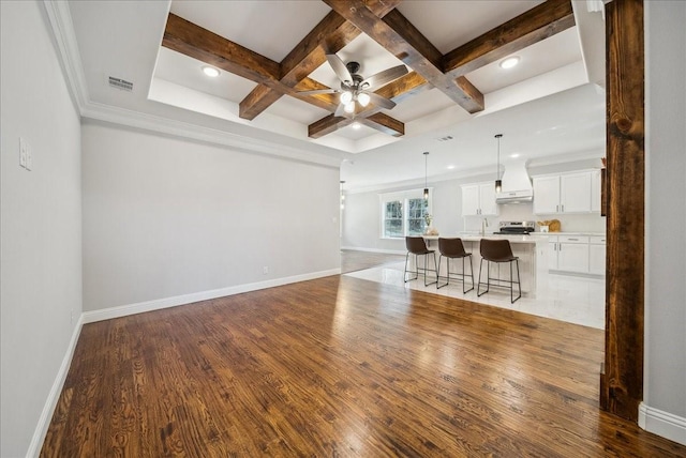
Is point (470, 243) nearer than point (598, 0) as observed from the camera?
No

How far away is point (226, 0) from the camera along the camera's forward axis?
79.7 inches

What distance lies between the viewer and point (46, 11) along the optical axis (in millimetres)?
1607

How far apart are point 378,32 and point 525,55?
1.78m

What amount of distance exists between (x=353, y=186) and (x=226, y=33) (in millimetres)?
8330

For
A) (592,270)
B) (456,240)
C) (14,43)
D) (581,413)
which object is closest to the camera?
(14,43)

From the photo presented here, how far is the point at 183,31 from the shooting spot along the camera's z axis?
2.21 meters

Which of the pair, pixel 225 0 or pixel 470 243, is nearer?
pixel 225 0

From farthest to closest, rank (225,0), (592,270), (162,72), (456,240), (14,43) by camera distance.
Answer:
1. (592,270)
2. (456,240)
3. (162,72)
4. (225,0)
5. (14,43)

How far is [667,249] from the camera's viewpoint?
1414mm

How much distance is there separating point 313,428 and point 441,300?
2.97 meters

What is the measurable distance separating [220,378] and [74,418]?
2.68 feet

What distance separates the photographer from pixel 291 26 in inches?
91.4

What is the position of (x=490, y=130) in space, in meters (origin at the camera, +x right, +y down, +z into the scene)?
(2.45, -1.65, 4.24)

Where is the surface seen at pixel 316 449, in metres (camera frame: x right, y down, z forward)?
(-0.14, 1.17, 1.34)

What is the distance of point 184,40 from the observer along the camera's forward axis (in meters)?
2.22

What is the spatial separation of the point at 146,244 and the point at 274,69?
2.94 metres

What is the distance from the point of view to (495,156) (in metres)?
5.91

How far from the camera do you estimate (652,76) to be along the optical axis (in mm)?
1455

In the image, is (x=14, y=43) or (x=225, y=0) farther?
(x=225, y=0)

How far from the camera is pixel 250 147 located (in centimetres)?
459

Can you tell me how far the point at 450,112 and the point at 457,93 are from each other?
879 mm

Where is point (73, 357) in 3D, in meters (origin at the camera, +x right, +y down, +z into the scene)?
(-2.43, 1.16, 2.30)
